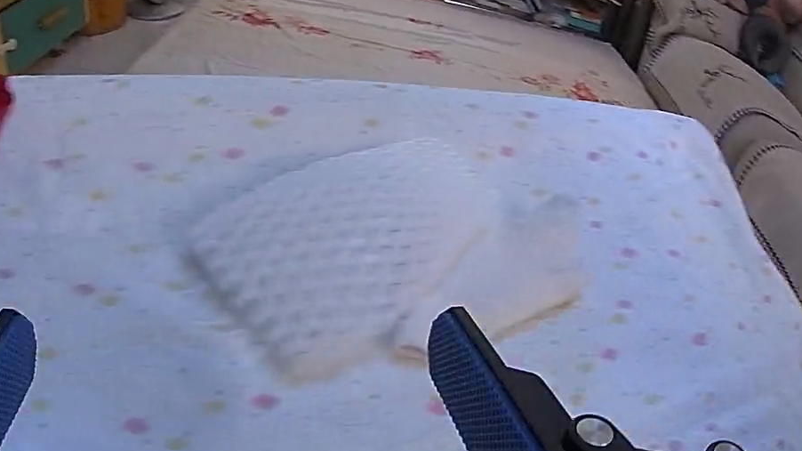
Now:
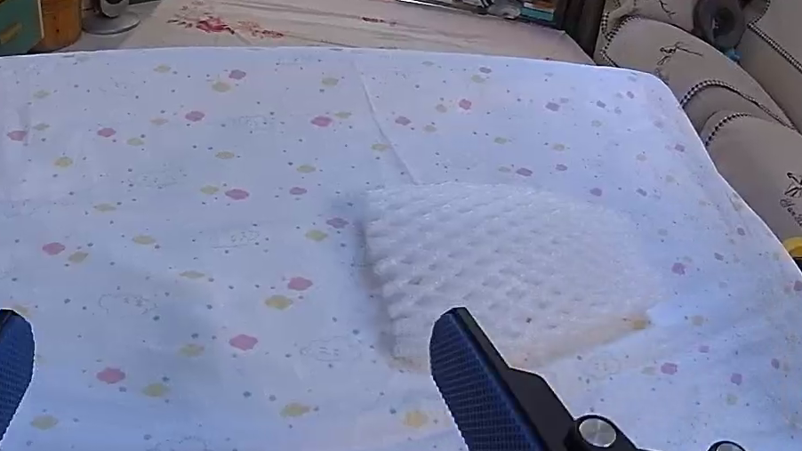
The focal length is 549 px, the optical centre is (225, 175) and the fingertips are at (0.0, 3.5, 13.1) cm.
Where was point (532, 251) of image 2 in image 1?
[561, 318]
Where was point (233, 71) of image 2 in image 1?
[275, 107]
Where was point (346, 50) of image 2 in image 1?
[389, 86]
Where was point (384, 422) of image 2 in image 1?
out of view
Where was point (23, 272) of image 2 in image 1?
[54, 313]
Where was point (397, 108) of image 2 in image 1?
[438, 154]
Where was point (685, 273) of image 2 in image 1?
[705, 345]
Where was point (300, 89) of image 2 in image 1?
[342, 129]
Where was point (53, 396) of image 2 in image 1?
[78, 442]
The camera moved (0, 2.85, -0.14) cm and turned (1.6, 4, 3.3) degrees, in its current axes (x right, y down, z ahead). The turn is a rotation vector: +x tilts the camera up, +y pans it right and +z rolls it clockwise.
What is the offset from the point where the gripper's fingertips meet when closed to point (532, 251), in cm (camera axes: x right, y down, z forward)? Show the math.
Match in image 1: (561, 318)
Lens distortion: too large to triangulate
Depth ≈ 22.8 cm
Right of the camera ≈ 14.5 cm
Down from the camera ≈ 3.6 cm
Offset = (right, down, depth) - fingertips = (14.5, 3.6, 22.8) - (0.0, 3.5, 13.1) = (14.5, 0.1, 9.7) cm
Would closing now pinch that exact spot? no
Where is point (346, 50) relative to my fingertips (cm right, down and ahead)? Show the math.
Match in image 1: (389, 86)
Lens distortion: small
Corrected for the turn = (389, 86) rotated by (-1.6, -4, -3.3) degrees = (343, 95)
Shift in y = 95 - 50 = 45 px
Pixels from centre = 95 - 175 = -80 px
Depth = (focal length * move down - pixels from centre * move ahead) / shift = (549 * 2.85 - (-80) * (-0.14)) / 45 = (1564.65 - 11.2) / 45 = 1553.45 / 45 = 34.5 cm
Right of the camera ≈ 7.8 cm
Down from the camera ≈ -8.1 cm
Offset = (right, down, depth) - fingertips = (7.8, -8.1, 34.5) - (0.0, 3.5, 13.1) = (7.8, -11.6, 21.4) cm
Would closing now pinch that exact spot? no
